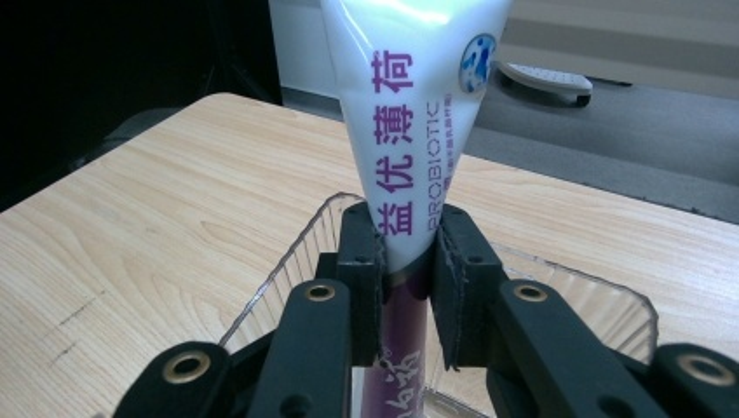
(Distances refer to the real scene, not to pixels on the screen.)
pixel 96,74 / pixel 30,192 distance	408mm.
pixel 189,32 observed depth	1218mm.
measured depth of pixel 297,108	1546mm.
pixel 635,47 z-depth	1009mm.
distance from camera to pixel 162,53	1265mm.
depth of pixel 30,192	1128mm.
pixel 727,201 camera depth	1161mm.
